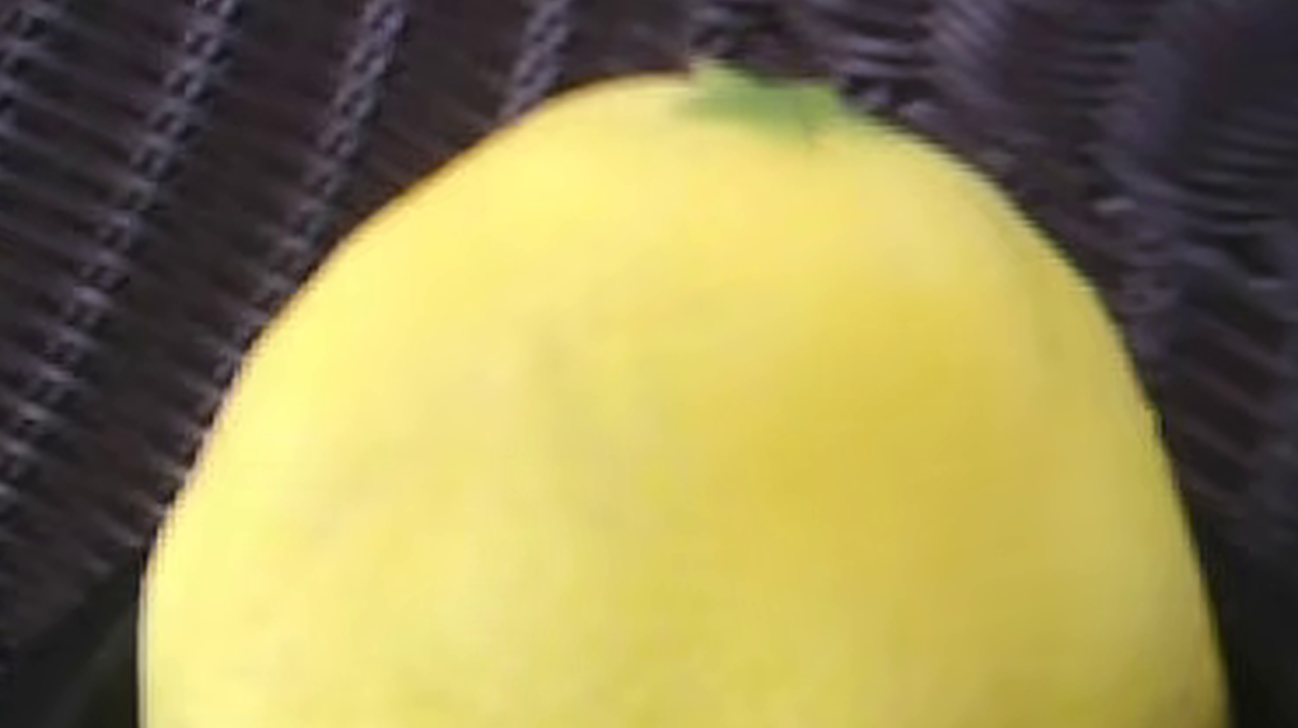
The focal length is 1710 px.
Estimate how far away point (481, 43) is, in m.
0.228
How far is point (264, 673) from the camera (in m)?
0.083
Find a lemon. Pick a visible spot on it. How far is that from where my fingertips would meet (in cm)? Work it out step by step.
Where the fingertips would meet: at (680, 674), depth ≈ 12.1 cm
Lemon: at (683, 691), depth ≈ 7.8 cm
Ahead = object depth - fingertip depth = 7.8 - 12.1 = -4.3 cm
Right of the fingertips ≈ 0.1 cm
Down from the fingertips ≈ -0.8 cm
Total distance = √(ahead² + right² + down²) = √((-4.3)² + 0.1² + (-0.8)²) = 4.4 cm
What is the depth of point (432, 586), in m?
0.079
